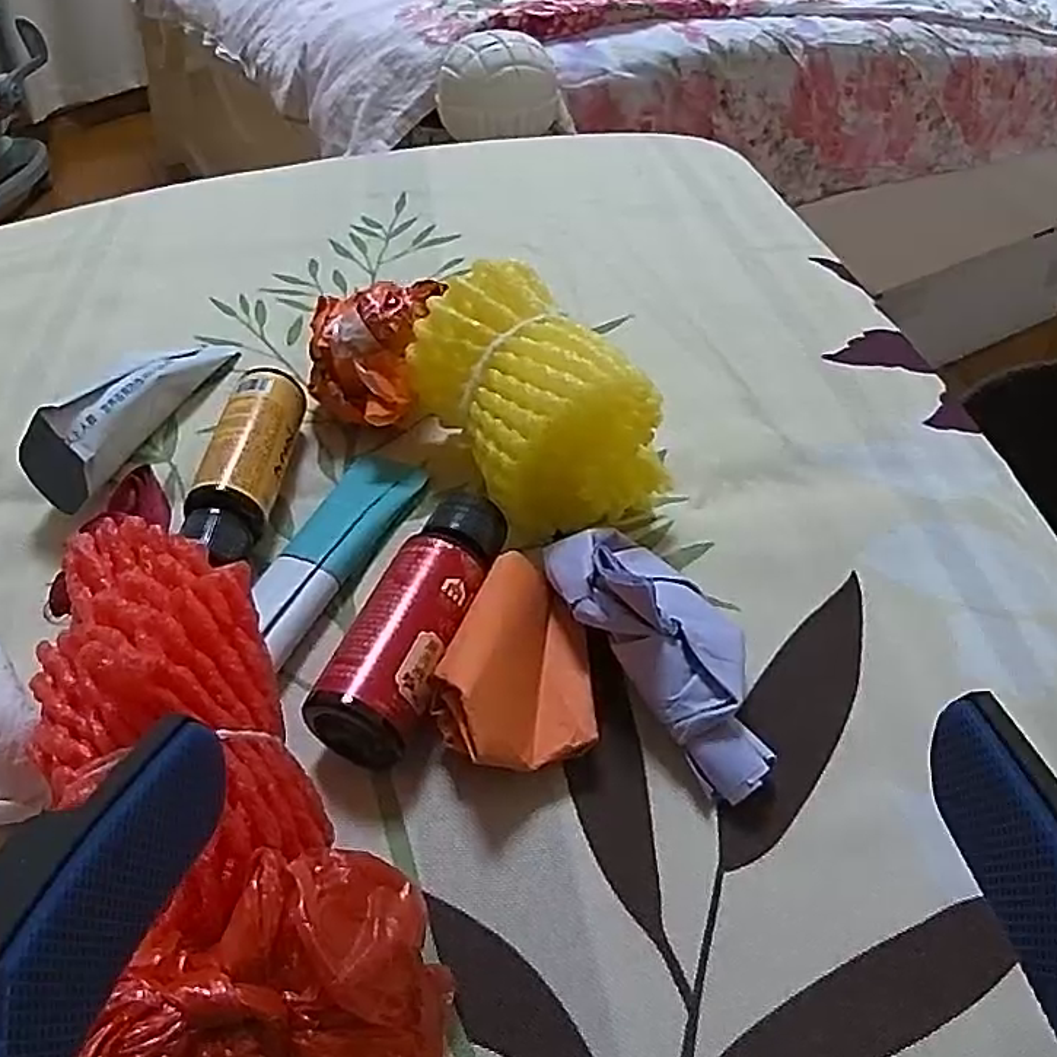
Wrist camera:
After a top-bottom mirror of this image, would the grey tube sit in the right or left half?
left
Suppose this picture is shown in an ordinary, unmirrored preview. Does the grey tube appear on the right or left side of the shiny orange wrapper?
left
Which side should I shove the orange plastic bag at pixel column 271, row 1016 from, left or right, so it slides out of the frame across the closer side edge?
right
